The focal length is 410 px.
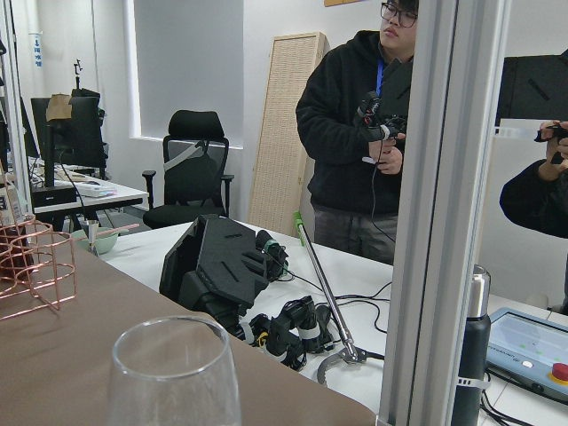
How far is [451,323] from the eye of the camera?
0.35 meters

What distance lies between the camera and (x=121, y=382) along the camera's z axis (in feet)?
0.68

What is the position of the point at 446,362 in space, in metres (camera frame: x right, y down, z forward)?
(0.143, 0.134, 0.363)

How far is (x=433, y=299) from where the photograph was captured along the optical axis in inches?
14.10

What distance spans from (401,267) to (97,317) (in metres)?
0.51

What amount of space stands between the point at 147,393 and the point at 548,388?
0.67 m

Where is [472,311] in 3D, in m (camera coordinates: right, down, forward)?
(0.232, 0.124, 0.508)

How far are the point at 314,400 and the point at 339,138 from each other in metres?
0.91

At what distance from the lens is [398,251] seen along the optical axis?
0.37 meters

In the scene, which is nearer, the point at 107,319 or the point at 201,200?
the point at 107,319

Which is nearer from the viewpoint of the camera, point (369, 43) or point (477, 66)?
point (477, 66)

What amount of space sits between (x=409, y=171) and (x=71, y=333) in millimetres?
538

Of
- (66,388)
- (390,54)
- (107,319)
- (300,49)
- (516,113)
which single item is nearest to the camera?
(66,388)

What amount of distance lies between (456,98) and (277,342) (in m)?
0.48

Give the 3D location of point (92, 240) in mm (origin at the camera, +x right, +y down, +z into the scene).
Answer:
(-537, 79, 1146)

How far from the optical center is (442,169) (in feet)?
1.10

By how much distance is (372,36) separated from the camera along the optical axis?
1.28m

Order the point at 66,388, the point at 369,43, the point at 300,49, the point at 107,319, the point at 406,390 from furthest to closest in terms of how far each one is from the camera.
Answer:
the point at 300,49
the point at 369,43
the point at 107,319
the point at 66,388
the point at 406,390

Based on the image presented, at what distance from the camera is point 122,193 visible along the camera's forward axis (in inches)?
81.39

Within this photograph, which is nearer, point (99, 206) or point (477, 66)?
point (477, 66)

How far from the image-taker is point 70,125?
1.94 meters

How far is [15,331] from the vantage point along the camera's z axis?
60.8cm

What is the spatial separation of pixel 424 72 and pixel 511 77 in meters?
0.60
